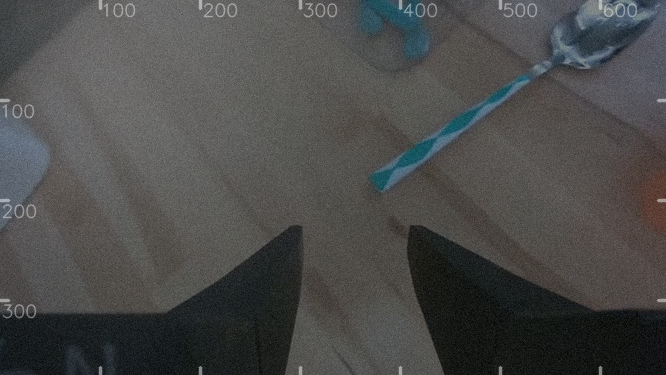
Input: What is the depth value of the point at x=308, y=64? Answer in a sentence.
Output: The camera is 26.7 centimeters from the point at x=308, y=64.
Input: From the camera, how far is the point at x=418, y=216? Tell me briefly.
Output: 22.4 centimeters, roughly.
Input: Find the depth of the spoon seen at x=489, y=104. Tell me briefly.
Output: Around 21.6 centimeters.
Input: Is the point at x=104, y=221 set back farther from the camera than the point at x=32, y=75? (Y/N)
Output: N
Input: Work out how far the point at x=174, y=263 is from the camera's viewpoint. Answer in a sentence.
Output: It's about 25.6 centimeters away.
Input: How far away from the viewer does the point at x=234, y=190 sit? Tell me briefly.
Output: Approximately 25.8 centimeters.
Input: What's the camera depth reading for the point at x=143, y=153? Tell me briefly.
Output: Around 28.5 centimeters.
